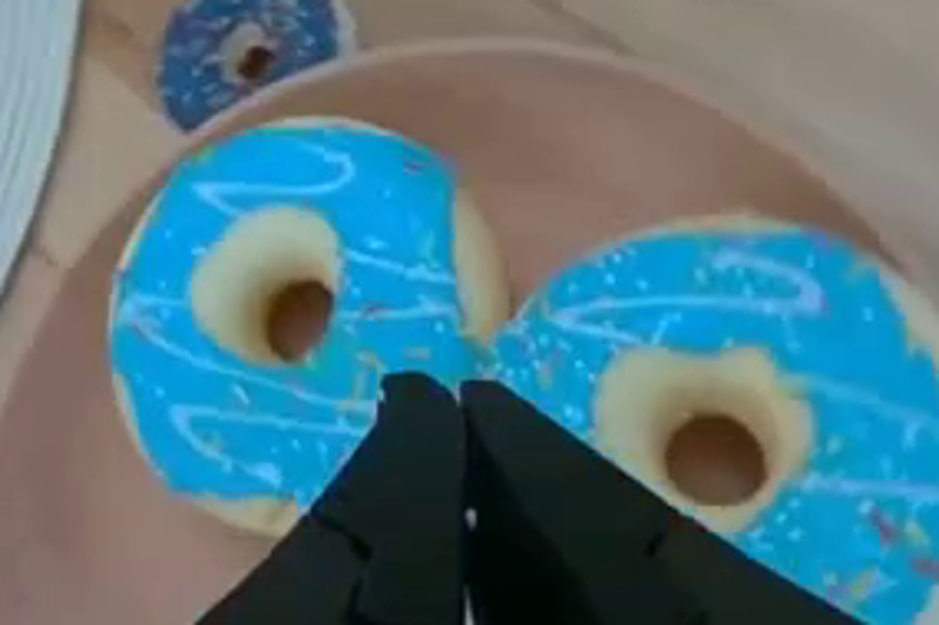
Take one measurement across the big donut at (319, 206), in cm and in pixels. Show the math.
Actual size ≈ 7.8 cm
Edge pixels: (133, 428), (447, 169)
Apparent size = sqrt((447 - 133)^2 + (428 - 169)^2) = 407 px
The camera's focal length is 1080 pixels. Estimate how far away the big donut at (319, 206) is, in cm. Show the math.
Distance = focal length * actual size / apparent size = 1080 * 7.8 / 407 = 20.7 cm
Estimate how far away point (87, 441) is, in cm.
23.8
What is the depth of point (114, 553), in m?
0.233
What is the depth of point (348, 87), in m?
0.223
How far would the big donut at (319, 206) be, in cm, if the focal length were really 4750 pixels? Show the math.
Distance = focal length * actual size / apparent size = 4750 * 7.8 / 407 = 91.0 cm
